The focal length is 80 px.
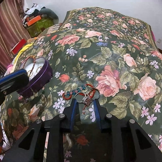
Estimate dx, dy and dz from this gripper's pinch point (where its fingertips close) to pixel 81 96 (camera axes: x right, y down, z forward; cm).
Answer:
(-0.5, -1.2, 0.5)

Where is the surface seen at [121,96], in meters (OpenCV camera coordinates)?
(0.064, 0.024, 0.107)

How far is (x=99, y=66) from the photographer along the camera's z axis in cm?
14.2

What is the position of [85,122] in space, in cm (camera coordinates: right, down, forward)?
(0.7, 6.6, 10.9)

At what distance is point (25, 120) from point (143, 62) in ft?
0.912

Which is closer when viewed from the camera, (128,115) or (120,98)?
(128,115)

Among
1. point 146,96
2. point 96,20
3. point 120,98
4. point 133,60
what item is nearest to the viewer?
point 146,96

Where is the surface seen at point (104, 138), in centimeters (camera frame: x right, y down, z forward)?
(3.2, 7.9, 8.1)

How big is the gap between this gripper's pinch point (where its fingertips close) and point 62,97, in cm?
4.0

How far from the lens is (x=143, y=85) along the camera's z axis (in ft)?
0.296

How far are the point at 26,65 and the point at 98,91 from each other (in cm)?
19.7

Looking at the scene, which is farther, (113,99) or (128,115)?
(113,99)

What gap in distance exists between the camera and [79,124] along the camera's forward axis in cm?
11.0

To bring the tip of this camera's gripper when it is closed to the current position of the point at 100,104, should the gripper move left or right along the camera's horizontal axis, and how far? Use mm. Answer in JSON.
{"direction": "right", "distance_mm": 27}

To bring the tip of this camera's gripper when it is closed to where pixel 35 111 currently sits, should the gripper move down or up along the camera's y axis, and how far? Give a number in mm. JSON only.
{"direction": "down", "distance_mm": 22}

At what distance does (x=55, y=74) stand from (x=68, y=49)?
0.065m

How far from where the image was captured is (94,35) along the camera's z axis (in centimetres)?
18.9

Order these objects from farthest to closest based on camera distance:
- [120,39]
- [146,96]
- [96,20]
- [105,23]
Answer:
[96,20] > [105,23] > [120,39] > [146,96]

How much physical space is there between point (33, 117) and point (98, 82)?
14.3 cm

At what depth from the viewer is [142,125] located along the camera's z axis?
5.8 cm

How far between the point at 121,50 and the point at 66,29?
1.414ft

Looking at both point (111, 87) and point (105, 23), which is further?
point (105, 23)

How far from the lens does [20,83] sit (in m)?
0.079

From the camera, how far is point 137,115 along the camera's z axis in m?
0.074

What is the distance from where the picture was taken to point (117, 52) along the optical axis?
136 millimetres

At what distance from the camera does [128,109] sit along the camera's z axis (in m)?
0.089

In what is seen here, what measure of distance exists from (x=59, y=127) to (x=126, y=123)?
68 mm
